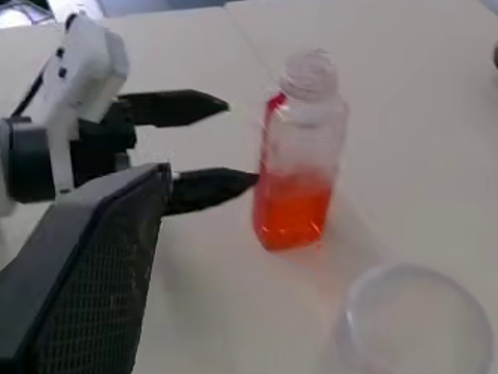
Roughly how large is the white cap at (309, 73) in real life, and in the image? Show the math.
True size ≈ 3.1 cm
Endpoints: (309, 51), (309, 100)
Apparent size = 100 − 51 = 49 px
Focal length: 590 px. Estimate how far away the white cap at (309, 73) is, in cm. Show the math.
Depth = focal length × true size / apparent size = 590 × 3.1 / 49 = 37.3 cm
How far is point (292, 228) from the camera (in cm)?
45.1
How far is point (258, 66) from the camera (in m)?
0.673
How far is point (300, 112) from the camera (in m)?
0.374
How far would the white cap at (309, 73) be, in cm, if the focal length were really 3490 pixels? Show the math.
Depth = focal length × true size / apparent size = 3490 × 3.1 / 49 = 220.8 cm
